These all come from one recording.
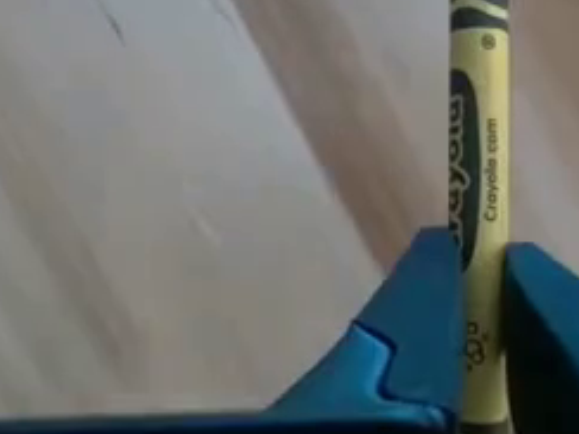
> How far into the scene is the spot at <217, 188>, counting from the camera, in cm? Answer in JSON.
{"answer_cm": 16}
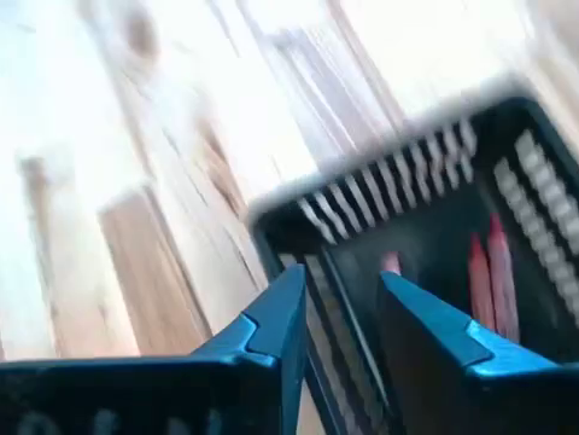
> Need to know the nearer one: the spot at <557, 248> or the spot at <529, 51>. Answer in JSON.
{"answer": "spot at <557, 248>"}
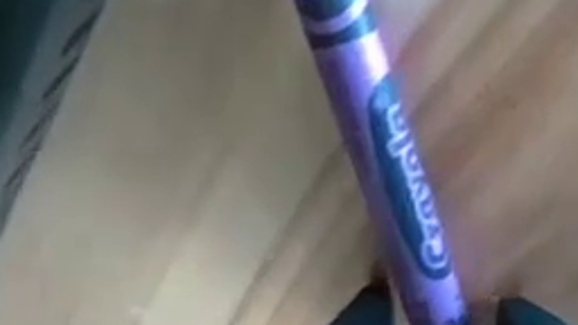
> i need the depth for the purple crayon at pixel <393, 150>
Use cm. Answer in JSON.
{"answer_cm": 9}
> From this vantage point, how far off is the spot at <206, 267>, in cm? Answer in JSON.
{"answer_cm": 11}
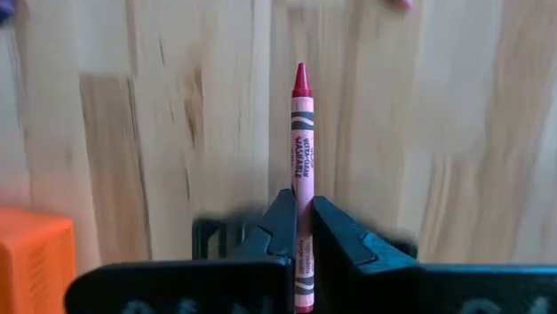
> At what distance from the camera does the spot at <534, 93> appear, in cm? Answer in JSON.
{"answer_cm": 17}
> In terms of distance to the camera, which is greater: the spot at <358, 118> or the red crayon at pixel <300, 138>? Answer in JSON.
{"answer": "spot at <358, 118>"}
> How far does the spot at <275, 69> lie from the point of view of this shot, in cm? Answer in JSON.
{"answer_cm": 18}
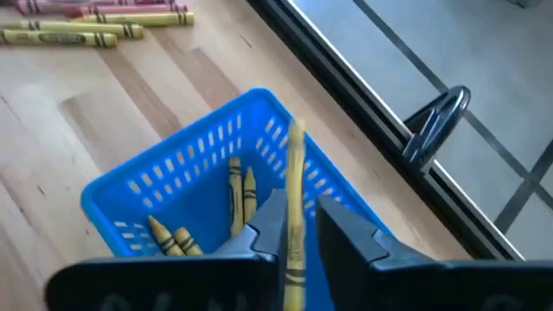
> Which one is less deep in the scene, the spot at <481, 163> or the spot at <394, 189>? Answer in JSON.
{"answer": "spot at <394, 189>"}
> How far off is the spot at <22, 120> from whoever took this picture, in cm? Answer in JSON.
{"answer_cm": 18}
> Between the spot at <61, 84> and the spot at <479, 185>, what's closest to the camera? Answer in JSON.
{"answer": "spot at <61, 84>"}
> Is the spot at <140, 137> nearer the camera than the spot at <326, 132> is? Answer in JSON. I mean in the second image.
{"answer": false}
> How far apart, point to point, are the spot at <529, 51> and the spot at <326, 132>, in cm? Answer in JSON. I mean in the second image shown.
{"answer_cm": 11}
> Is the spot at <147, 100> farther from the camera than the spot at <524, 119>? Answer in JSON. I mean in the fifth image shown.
{"answer": false}
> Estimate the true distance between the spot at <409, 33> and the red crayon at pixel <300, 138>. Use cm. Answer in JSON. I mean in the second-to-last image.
{"answer_cm": 12}
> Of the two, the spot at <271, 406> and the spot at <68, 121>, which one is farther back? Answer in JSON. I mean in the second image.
{"answer": "spot at <68, 121>"}
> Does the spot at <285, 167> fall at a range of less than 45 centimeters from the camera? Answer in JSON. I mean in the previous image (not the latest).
{"answer": true}
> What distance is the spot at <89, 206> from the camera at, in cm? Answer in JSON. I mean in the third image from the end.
{"answer_cm": 11}
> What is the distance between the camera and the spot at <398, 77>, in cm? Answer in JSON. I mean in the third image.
{"answer_cm": 10}
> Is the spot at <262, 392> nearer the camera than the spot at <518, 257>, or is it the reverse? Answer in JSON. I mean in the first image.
{"answer": "spot at <518, 257>"}
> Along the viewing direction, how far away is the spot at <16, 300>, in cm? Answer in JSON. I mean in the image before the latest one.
{"answer_cm": 18}
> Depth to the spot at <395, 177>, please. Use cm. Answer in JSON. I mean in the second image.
{"answer_cm": 16}
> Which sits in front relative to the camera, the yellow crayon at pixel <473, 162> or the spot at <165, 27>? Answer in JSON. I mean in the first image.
{"answer": "yellow crayon at pixel <473, 162>"}
